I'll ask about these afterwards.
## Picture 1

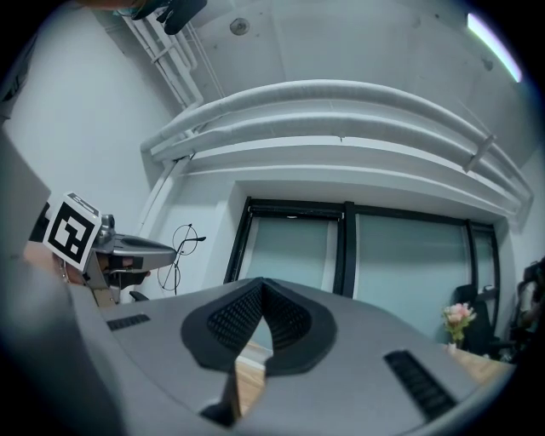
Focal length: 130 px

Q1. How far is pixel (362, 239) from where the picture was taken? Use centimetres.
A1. about 92.8 centimetres

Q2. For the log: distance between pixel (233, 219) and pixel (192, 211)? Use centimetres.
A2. about 37.2 centimetres

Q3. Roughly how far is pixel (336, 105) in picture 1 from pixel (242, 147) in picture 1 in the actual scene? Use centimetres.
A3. about 119.0 centimetres

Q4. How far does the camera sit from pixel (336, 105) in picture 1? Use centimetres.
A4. about 109.1 centimetres

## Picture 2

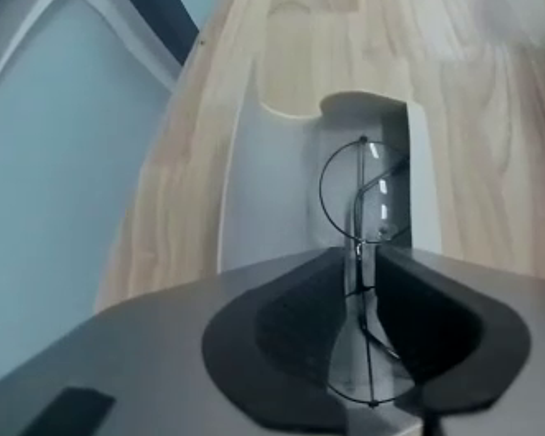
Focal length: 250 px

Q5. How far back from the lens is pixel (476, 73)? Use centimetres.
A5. about 10.8 centimetres

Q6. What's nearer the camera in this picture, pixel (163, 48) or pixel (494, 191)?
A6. pixel (494, 191)

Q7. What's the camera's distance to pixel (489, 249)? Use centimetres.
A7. about 10.4 centimetres

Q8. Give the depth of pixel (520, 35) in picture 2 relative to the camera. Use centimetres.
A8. about 9.3 centimetres

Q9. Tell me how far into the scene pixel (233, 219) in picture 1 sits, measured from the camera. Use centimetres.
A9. about 104.8 centimetres

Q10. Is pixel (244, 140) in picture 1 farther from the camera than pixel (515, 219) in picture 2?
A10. yes

